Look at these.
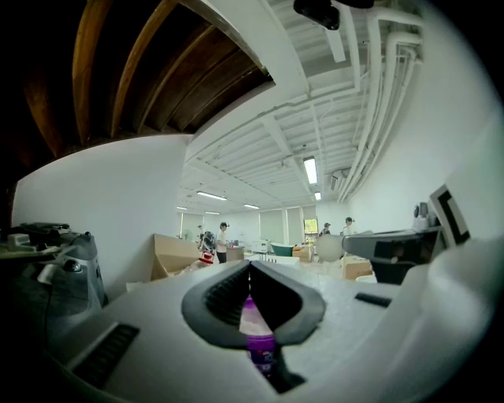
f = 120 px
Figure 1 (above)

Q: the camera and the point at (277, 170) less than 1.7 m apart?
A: No
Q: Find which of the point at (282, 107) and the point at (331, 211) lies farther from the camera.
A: The point at (331, 211)
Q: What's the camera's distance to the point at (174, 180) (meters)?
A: 1.31 m
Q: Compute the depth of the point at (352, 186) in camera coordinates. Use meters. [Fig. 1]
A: 3.17 m
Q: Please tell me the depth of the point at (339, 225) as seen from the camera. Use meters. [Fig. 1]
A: 4.15 m
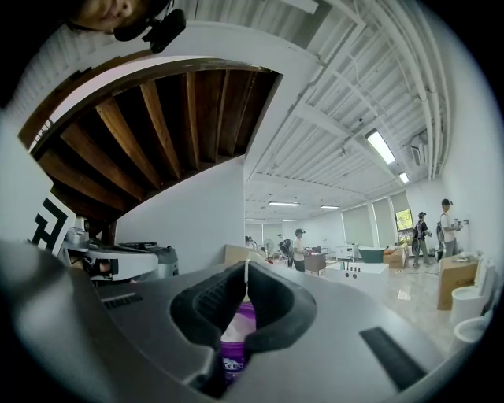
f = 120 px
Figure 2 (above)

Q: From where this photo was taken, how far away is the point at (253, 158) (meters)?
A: 1.72 m
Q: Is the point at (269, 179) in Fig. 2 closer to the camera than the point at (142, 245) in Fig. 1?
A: No
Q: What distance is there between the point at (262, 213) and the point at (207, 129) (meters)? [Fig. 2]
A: 4.09 m
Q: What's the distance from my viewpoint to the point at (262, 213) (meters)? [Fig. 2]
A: 4.85 m
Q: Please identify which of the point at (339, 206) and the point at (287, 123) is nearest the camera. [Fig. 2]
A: The point at (287, 123)
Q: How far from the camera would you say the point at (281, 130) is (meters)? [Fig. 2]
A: 1.19 m
